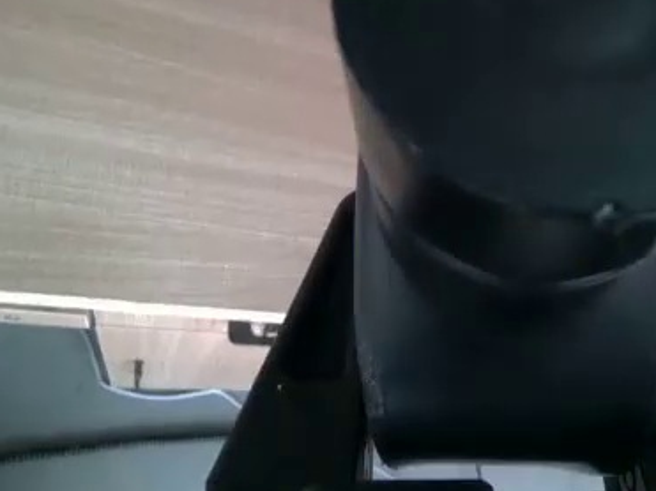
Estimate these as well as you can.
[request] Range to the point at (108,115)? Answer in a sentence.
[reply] The point at (108,115) lies at roughly 450 mm from the camera.
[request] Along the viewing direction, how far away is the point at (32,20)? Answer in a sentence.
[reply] Along the camera's viewing axis, the point at (32,20) is 457 mm out.
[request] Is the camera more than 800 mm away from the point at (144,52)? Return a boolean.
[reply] false
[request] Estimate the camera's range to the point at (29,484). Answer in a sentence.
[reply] The z-distance from the camera to the point at (29,484) is 1048 mm.
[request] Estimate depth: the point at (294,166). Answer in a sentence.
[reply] Measured from the camera, the point at (294,166) is 484 mm away.
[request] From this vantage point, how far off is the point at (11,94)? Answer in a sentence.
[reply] Along the camera's viewing axis, the point at (11,94) is 432 mm out.
